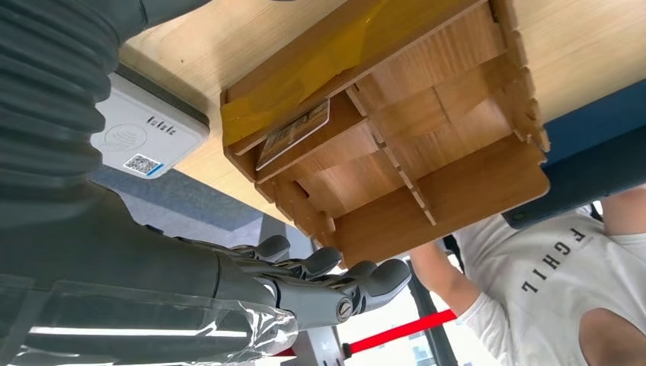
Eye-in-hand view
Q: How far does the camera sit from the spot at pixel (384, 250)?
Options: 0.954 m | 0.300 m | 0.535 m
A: 0.300 m
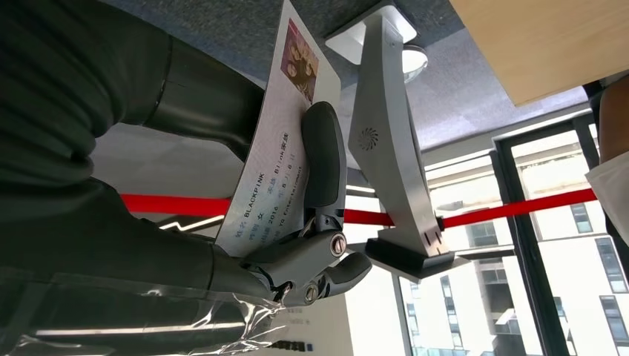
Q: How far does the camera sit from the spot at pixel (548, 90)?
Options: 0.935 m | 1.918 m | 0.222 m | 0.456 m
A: 0.456 m
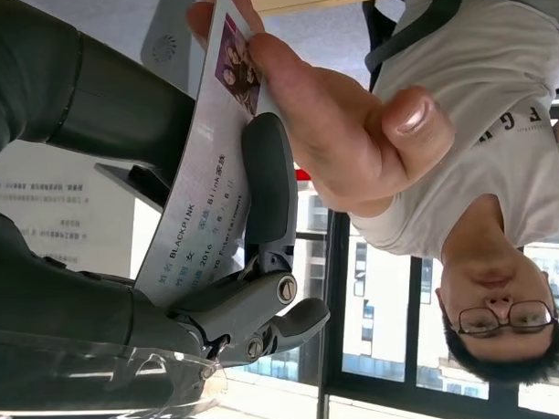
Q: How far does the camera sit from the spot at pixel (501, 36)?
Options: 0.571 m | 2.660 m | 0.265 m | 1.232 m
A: 0.571 m
